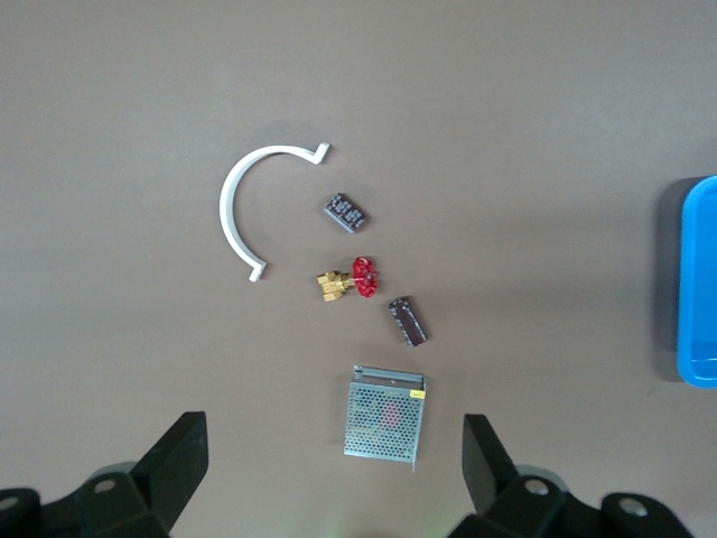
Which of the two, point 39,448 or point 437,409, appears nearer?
point 437,409

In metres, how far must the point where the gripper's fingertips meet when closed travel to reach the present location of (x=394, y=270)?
0.417

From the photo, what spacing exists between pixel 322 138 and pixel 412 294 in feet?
0.760

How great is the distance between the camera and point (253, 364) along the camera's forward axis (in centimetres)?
61.8

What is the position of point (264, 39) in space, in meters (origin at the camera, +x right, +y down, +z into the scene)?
(-0.118, -0.285, 0.525)

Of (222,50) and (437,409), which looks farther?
(437,409)

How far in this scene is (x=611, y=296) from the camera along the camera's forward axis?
1.832 feet

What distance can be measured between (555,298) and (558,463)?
244 mm

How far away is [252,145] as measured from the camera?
553 millimetres

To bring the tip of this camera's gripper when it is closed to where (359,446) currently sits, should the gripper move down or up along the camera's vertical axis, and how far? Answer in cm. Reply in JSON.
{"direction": "down", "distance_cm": 17.7}

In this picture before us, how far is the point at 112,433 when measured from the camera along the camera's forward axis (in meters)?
0.660

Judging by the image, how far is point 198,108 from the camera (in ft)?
1.798

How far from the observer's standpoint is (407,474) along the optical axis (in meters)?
0.636

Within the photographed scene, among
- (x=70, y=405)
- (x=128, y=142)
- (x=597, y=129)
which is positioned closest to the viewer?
(x=597, y=129)

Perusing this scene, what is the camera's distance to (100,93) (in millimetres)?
553

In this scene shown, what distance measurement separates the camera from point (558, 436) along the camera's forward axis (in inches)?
23.81

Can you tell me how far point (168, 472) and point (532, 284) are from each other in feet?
1.713

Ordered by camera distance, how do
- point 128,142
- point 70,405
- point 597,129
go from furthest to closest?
point 70,405 > point 128,142 > point 597,129

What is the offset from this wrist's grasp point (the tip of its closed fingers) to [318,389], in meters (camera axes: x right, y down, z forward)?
(-0.051, 0.102, 0.454)

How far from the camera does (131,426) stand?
65.5cm

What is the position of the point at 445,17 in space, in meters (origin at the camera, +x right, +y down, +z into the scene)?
(0.097, -0.300, 0.505)

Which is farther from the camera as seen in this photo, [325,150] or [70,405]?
[70,405]

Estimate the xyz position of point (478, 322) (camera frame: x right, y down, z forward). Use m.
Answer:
(0.156, 0.065, 0.579)

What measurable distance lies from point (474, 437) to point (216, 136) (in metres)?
0.526

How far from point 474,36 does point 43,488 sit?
0.913 meters

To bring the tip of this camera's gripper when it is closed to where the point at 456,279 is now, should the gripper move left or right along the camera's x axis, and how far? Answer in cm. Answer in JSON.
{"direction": "right", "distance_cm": 13.4}

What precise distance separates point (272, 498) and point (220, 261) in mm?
372
